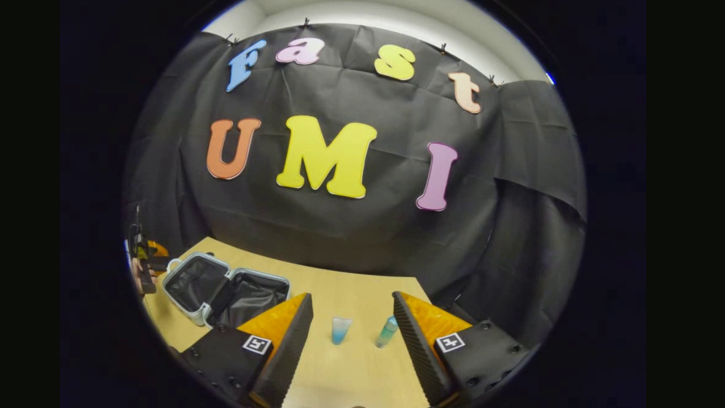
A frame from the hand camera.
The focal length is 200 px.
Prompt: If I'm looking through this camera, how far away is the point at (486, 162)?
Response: 80.0 cm

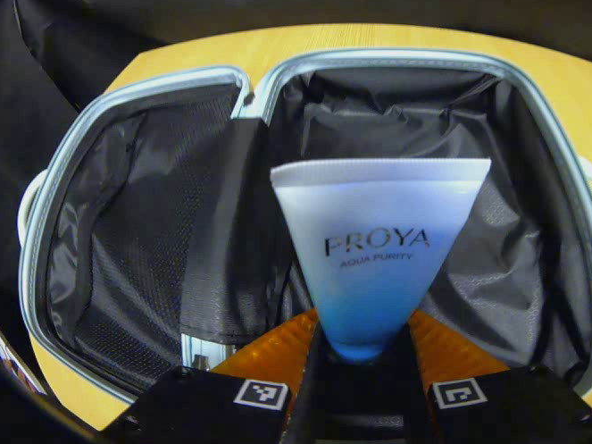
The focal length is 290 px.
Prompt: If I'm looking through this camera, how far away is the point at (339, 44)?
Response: 30.3 cm

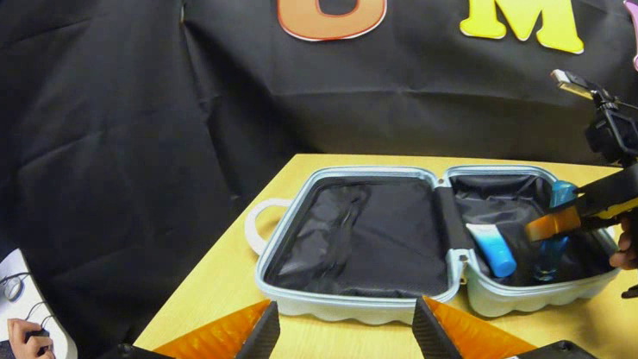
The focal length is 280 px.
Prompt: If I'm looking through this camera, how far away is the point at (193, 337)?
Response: 9.0 cm

